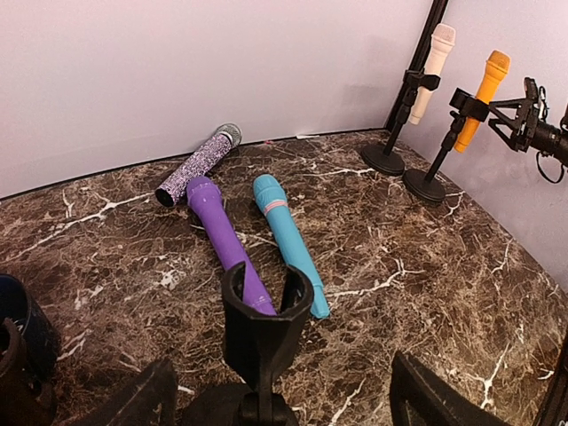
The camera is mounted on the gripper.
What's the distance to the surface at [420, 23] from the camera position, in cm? 65.0 centimetres
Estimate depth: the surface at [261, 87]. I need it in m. 0.560 metres
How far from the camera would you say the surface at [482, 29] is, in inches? 22.0 inches
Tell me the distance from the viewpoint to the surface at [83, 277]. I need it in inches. 12.5 inches
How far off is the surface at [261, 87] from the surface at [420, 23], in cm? 50.6 centimetres
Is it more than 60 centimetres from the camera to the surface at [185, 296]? nope
